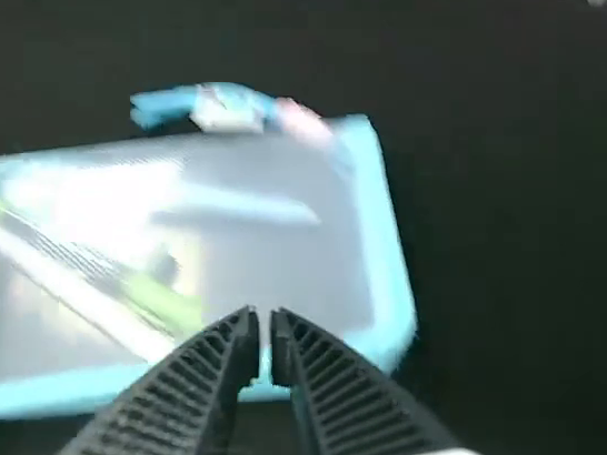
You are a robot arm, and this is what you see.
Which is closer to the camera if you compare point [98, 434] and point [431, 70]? Point [98, 434] is the nearer one.
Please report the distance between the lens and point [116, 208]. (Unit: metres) About 0.251 m from the camera.
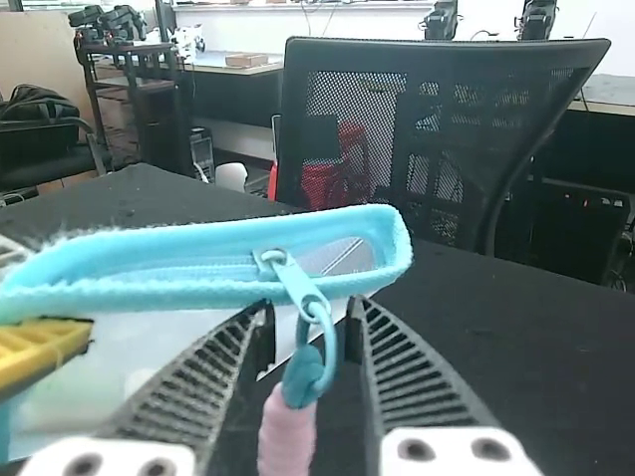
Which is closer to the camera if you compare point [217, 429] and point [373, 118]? Point [217, 429] is the nearer one.
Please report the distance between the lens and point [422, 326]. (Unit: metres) About 0.355 m from the camera.
